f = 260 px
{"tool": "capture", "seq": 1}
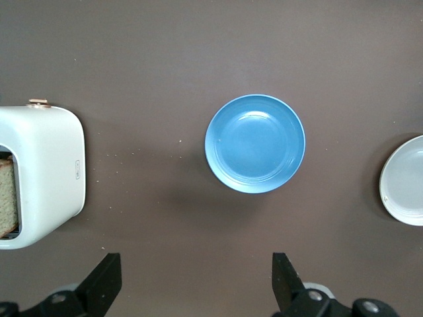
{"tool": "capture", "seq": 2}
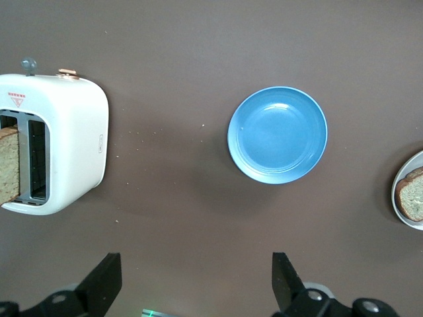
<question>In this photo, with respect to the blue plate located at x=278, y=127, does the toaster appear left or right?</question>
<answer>left</answer>
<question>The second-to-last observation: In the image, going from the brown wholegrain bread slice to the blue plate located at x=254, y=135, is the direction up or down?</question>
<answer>up</answer>
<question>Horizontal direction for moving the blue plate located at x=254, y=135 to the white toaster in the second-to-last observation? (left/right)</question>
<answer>left</answer>
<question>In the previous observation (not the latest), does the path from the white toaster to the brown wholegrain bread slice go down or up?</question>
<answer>down</answer>
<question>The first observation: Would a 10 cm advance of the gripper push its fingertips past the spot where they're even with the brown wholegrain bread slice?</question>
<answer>nope</answer>
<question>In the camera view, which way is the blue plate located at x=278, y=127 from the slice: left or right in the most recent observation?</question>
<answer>right</answer>
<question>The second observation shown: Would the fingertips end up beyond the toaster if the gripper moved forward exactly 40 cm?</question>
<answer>yep</answer>
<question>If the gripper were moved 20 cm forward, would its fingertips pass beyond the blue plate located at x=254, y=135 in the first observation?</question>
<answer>nope</answer>
